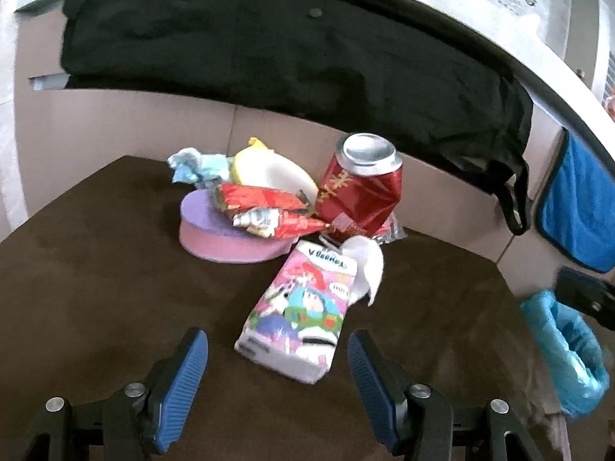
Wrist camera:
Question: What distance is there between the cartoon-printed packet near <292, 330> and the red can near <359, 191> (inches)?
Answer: Roughly 5.9 in.

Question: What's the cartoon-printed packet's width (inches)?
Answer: Maybe 2.0 in.

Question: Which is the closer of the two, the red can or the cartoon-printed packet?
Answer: The cartoon-printed packet, I think.

